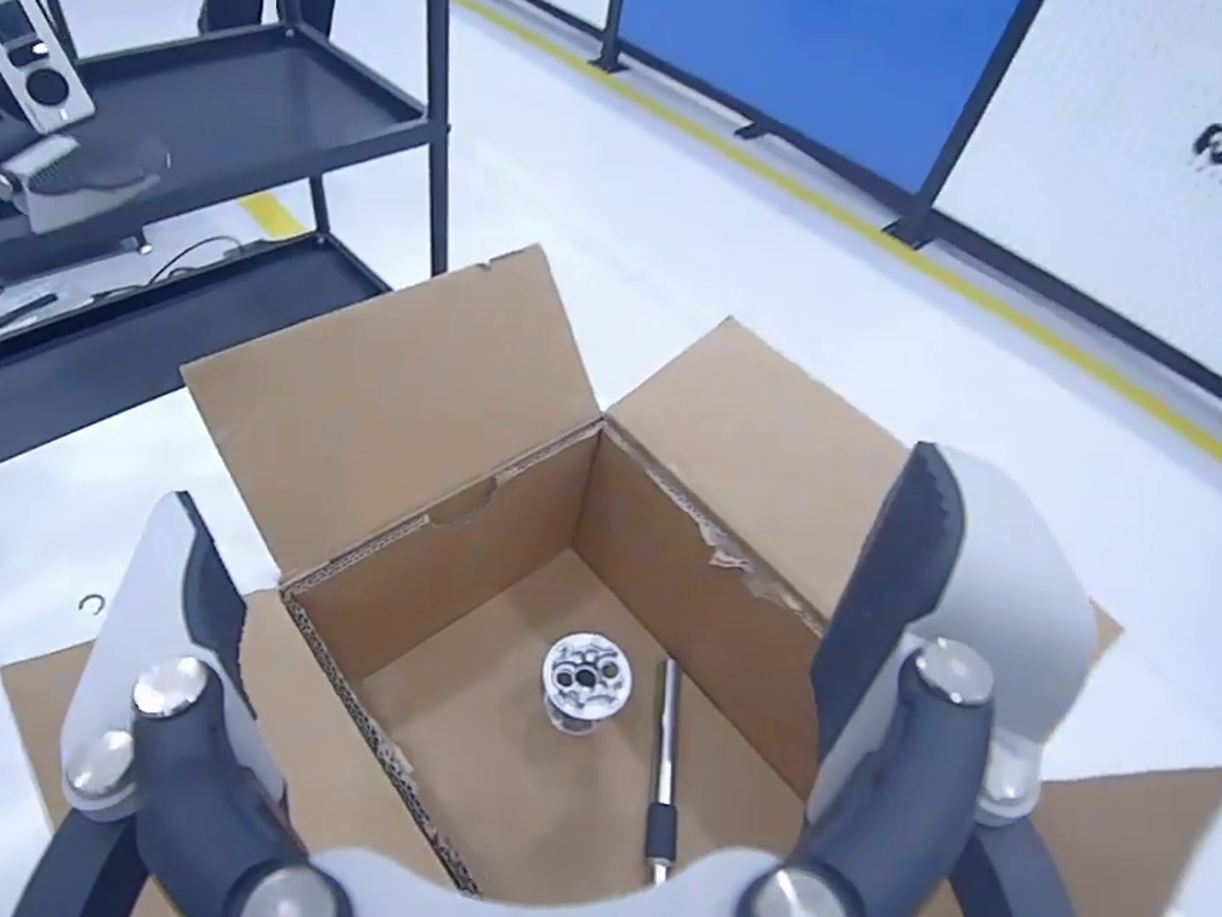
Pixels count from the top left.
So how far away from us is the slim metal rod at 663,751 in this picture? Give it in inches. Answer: It's 18.1 inches away.
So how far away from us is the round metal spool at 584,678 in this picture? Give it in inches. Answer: It's 17.4 inches away.
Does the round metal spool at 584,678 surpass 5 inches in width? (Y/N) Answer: N
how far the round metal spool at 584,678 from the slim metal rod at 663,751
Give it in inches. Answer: It's about 3.1 inches.
